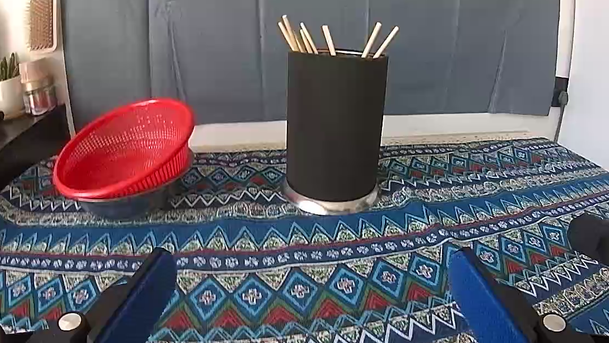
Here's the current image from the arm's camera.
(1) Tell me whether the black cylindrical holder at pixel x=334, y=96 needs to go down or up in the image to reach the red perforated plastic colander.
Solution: Down.
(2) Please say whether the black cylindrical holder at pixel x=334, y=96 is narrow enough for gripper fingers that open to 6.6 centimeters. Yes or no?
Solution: No.
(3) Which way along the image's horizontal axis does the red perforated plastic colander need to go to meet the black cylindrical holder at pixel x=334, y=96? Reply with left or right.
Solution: Right.
